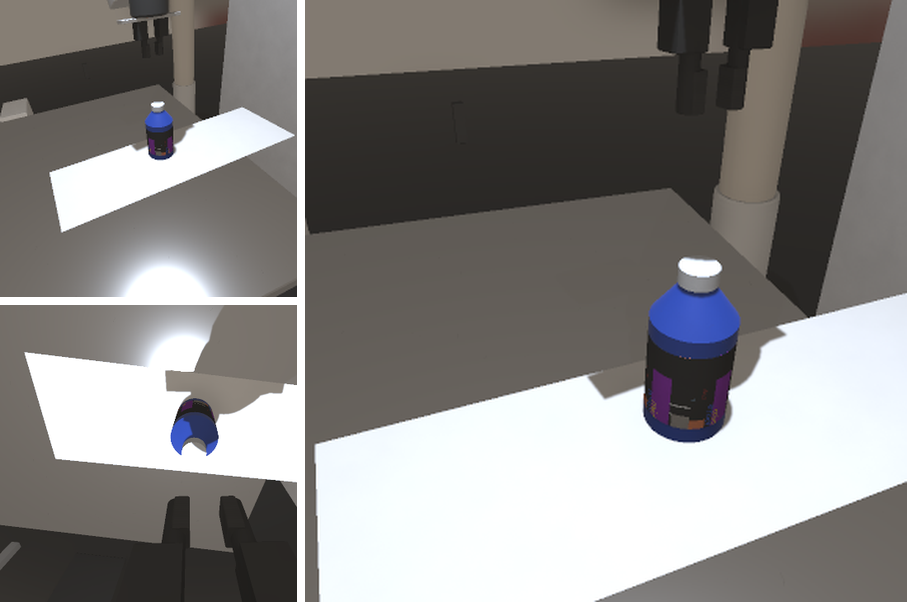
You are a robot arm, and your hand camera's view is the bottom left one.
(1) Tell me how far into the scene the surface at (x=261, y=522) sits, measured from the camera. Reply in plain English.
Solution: About 1357 millimetres.
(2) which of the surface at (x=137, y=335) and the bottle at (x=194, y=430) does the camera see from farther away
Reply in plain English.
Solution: That would be the surface at (x=137, y=335).
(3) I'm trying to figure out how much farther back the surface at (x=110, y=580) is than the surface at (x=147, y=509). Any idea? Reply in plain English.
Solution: Estimated 1274 millimetres.
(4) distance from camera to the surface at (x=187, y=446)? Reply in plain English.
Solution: Around 215 millimetres.
